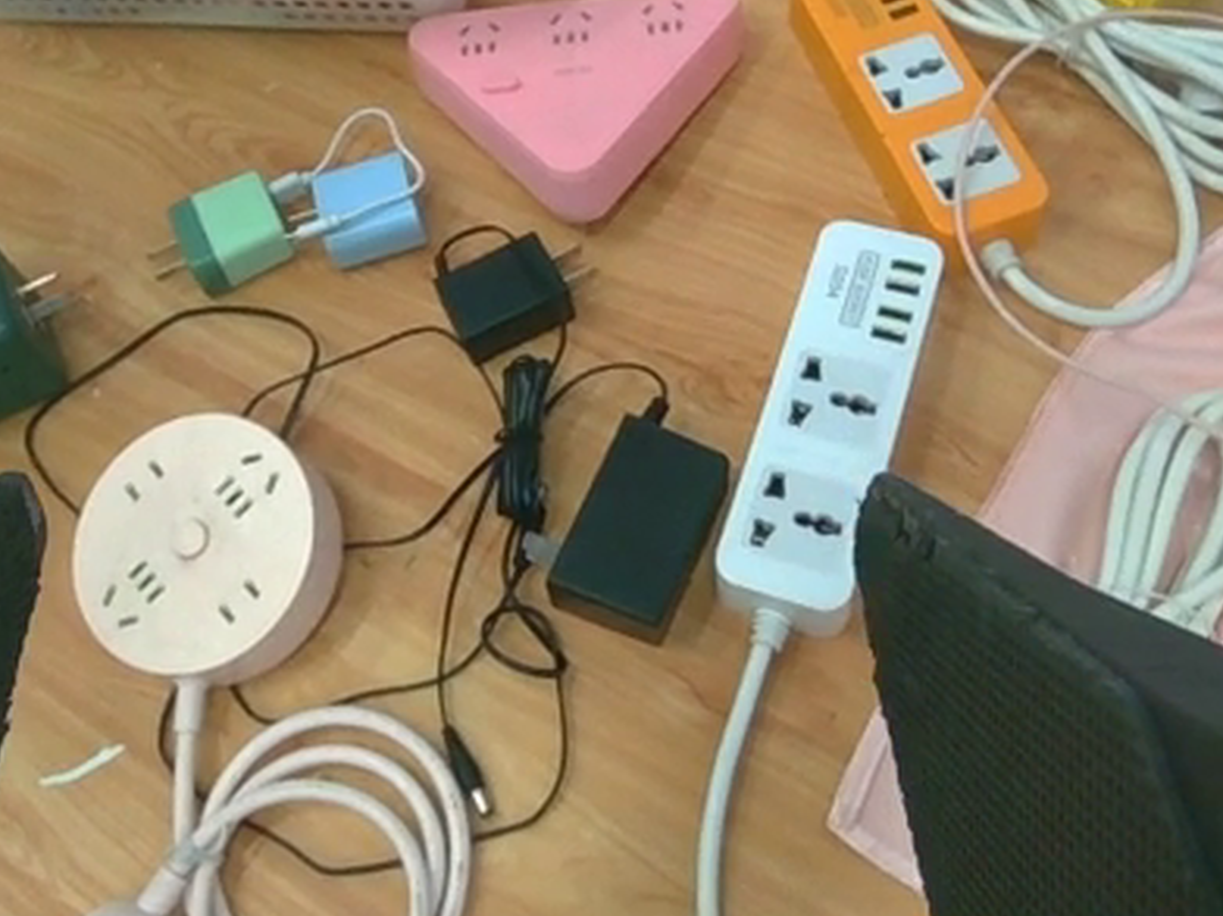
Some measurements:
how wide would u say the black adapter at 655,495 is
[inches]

1.8

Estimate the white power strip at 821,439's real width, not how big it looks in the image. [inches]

1.9

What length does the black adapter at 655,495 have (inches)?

3.0

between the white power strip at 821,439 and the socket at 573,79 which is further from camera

socket

